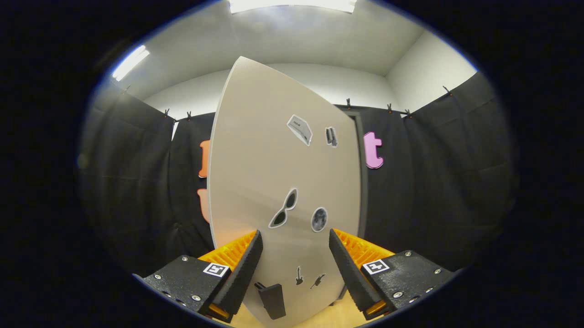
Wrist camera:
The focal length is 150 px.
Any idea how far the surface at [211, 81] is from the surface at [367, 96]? Just about 211 centimeters.
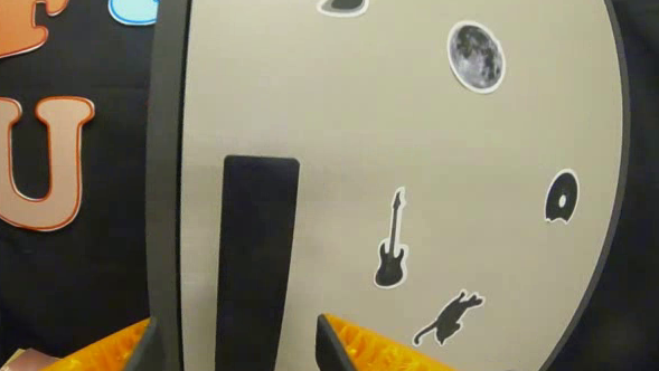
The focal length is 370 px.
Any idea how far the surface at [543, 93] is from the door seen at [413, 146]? Just about 11 centimeters.
